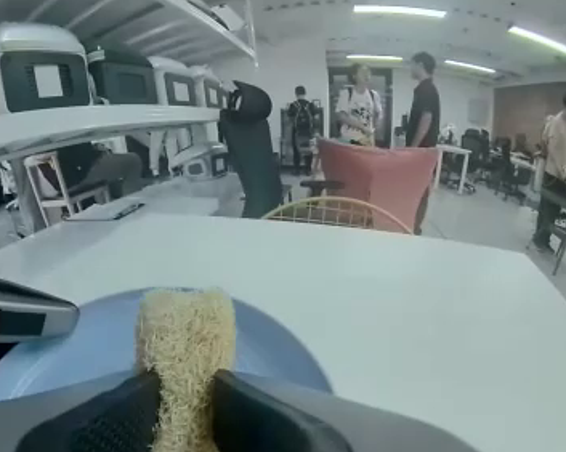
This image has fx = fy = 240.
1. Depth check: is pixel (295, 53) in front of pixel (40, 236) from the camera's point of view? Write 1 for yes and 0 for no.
0
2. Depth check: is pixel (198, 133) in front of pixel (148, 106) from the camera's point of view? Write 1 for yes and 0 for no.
0
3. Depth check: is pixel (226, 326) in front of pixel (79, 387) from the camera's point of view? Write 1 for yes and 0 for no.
0
